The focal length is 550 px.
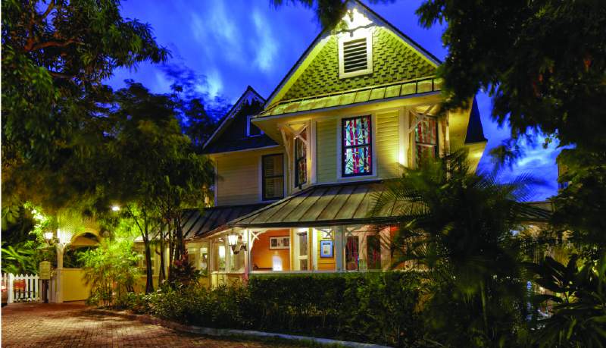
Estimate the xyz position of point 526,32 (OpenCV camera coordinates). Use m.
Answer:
(2.74, -1.73, 6.70)

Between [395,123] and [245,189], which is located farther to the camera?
[245,189]

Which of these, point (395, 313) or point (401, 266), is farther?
point (401, 266)

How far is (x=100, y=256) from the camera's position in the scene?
19703 millimetres

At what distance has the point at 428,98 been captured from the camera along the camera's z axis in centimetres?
1523

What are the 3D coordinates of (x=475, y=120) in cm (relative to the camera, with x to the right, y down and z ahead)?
(685, -211, 2172)

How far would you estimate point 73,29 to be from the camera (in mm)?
10969

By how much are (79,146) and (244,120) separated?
12.3 m

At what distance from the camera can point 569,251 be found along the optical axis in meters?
8.09

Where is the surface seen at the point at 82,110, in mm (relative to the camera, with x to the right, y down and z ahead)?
(-5229, -1507, 12930)

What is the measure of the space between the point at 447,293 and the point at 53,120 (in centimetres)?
672

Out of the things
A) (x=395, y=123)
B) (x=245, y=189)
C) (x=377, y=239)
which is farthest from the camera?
(x=245, y=189)

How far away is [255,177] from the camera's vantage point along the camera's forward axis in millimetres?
22297

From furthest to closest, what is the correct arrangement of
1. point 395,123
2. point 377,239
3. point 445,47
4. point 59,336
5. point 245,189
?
1. point 245,189
2. point 395,123
3. point 59,336
4. point 377,239
5. point 445,47

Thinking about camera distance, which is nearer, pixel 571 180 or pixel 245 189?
pixel 571 180

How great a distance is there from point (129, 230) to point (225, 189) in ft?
14.4

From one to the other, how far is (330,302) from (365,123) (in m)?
6.59

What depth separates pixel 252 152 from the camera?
2223cm

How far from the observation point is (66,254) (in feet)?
87.7

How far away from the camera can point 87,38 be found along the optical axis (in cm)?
1117

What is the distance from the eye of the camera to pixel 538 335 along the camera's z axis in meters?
6.87

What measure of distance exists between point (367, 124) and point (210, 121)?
28.9m

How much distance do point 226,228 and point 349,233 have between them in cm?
405
